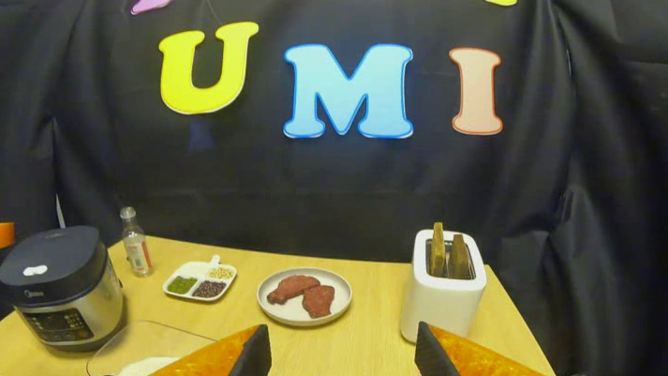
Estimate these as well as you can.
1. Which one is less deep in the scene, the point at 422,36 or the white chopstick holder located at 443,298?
the white chopstick holder located at 443,298
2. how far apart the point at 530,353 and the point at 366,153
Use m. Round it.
0.69 m
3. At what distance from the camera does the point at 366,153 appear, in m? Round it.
0.83 m
